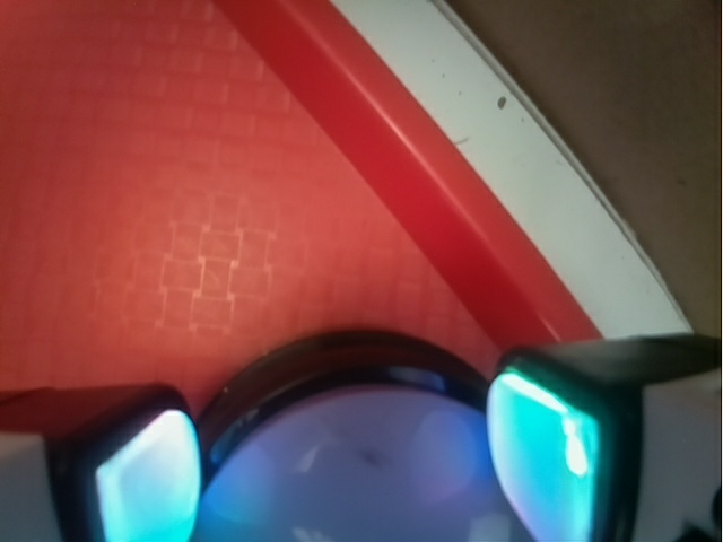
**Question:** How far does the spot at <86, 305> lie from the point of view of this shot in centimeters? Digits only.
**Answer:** 7.9

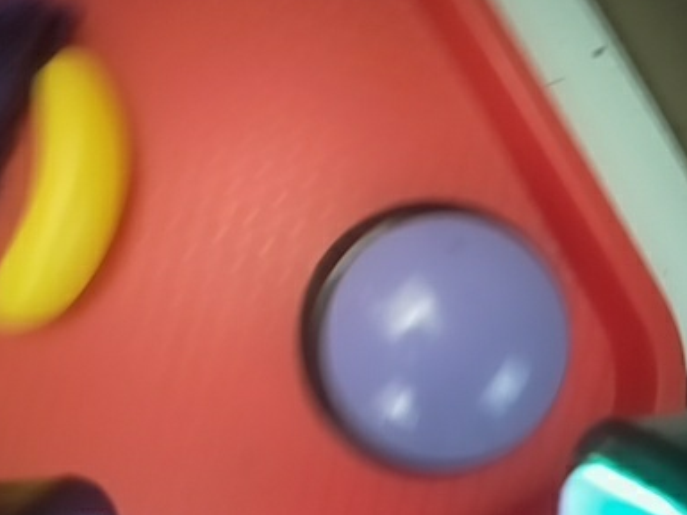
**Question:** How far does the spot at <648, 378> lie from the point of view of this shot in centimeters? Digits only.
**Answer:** 18.3

